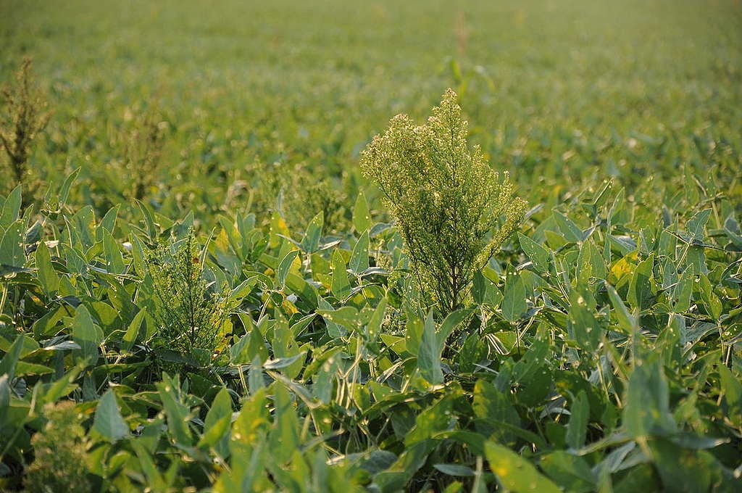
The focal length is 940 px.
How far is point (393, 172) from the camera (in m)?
1.674
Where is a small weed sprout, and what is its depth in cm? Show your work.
Pixel: (443, 201)
Opposite edges: (407, 116), (469, 289)
Size in the image = √((469 - 407)² + (289 - 116)²) = 184 px
Real size ≈ 33.3 cm
Distance = focal length × real size / size in the image = 940 × 33.3 / 184 = 170.1 cm
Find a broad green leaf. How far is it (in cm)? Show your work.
Pixel: (283, 425)
Opposite edges: (280, 383), (284, 461)
Size in the image = √((284 - 280)² + (461 - 383)²) = 78 px
Real size ≈ 11.2 cm
Distance = focal length × real size / size in the image = 940 × 11.2 / 78 = 135.0 cm
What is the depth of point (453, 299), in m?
1.733
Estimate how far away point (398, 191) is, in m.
1.681
